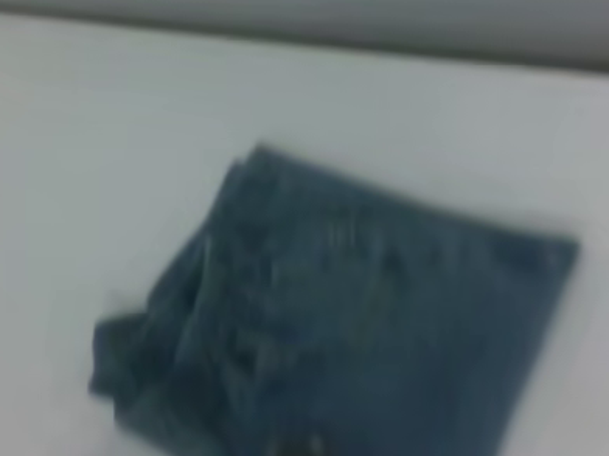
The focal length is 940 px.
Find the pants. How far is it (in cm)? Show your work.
Position in the image: (350, 346)
Edges: (159, 279), (506, 426)
Size in the image = √((506 − 159)² + (426 − 279)²) = 377 px
Actual size ≈ 26.3 cm
Depth = focal length × actual size / size in the image = 940 × 26.3 / 377 = 65.6 cm
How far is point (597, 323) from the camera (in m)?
0.559
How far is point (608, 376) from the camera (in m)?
0.547
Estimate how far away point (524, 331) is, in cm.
56.1
